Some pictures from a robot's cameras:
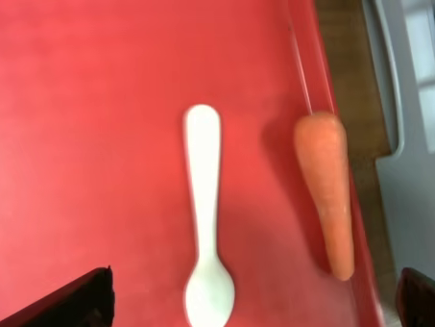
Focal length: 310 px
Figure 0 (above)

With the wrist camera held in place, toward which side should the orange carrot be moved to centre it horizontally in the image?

Left

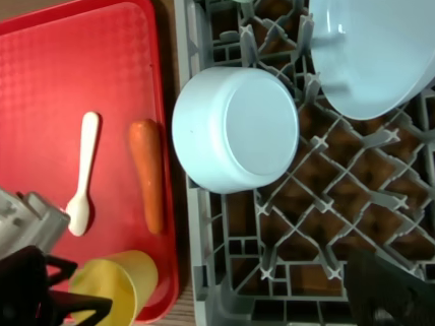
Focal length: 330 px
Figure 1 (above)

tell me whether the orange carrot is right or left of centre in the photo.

Left

